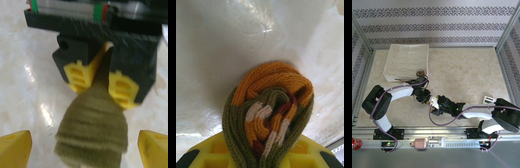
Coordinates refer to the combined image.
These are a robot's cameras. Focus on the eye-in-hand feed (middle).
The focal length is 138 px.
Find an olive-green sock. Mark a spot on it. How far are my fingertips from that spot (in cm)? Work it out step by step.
Where the fingertips would meet: pixel (258, 135), depth ≈ 9.4 cm
Olive-green sock: pixel (270, 105), depth ≈ 7.0 cm
Forward = object depth - fingertip depth = 7.0 - 9.4 = -2.4 cm
Right of the fingertips ≈ 0.6 cm
Down from the fingertips ≈ -2.4 cm
Straight-line distance = √(forward² + right² + down²) = √((-2.4)² + 0.6² + (-2.4)²) = 3.4 cm
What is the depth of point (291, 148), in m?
0.064
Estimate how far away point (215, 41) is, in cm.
5.8
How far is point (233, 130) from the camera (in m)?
0.065
